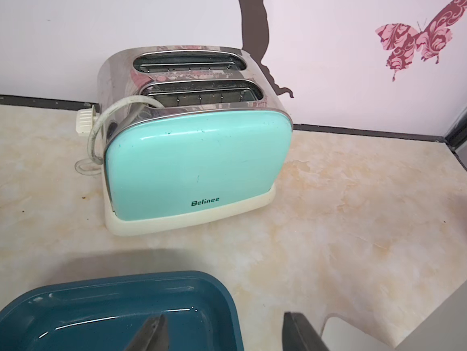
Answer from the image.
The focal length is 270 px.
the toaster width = 23.0 cm
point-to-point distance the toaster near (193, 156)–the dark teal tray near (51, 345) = 25.9 cm
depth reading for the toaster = 32.1 cm
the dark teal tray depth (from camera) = 30.9 cm
